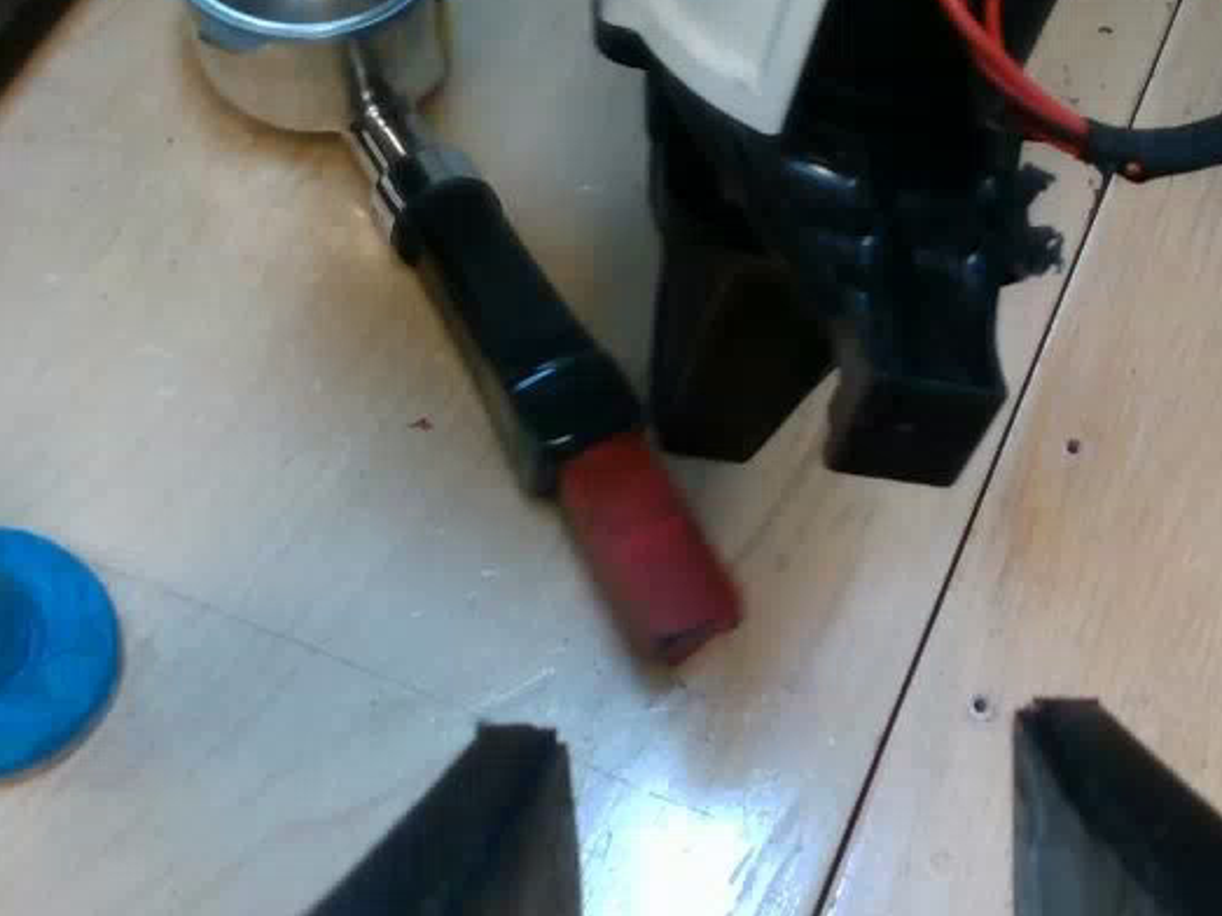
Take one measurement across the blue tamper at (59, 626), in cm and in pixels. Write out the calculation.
Physical span ≈ 4.2 cm
Opposite edges: (59, 545), (59, 755)
Span in pixels = 755 - 545 = 210 px
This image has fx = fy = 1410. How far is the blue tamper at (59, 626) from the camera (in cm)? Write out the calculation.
Distance from the camera = focal length × physical span / span in pixels = 1410 × 4.2 / 210 = 28.2 cm
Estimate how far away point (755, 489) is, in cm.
32.8
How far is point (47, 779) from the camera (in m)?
0.281
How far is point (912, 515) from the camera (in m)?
0.332
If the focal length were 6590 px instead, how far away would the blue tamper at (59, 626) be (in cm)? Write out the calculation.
Distance from the camera = focal length × physical span / span in pixels = 6590 × 4.2 / 210 = 131.8 cm
